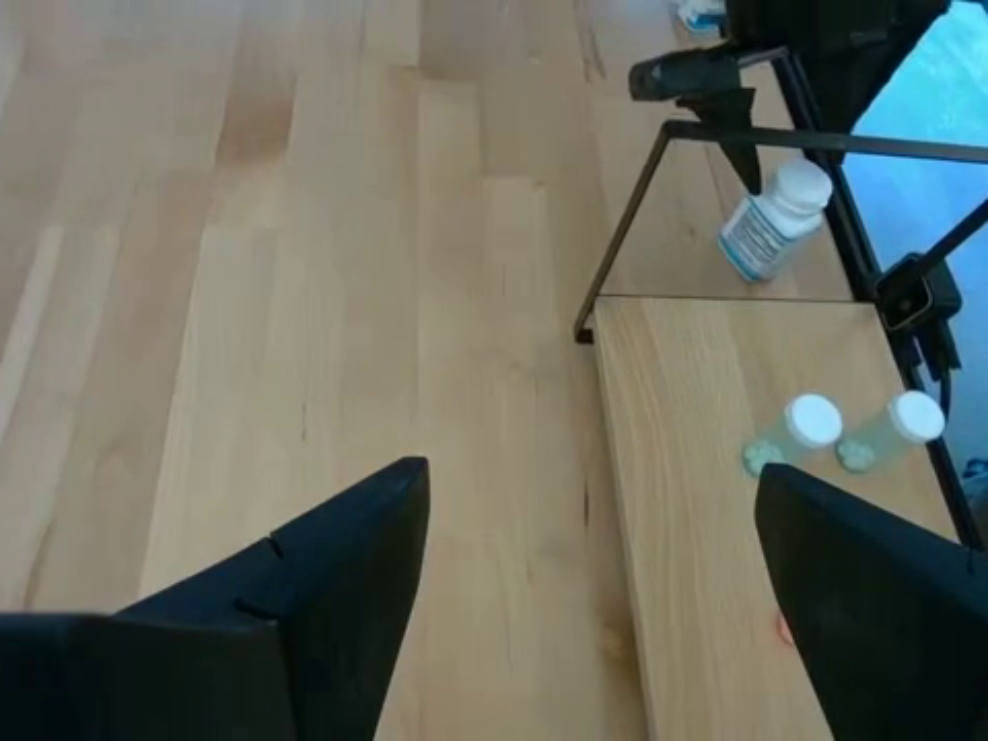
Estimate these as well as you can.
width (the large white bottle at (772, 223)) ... 4.7 centimeters.
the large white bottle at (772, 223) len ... 8.7 centimeters.
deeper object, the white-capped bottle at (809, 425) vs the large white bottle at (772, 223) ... The large white bottle.
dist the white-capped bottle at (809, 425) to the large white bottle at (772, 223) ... 18.6 centimeters.
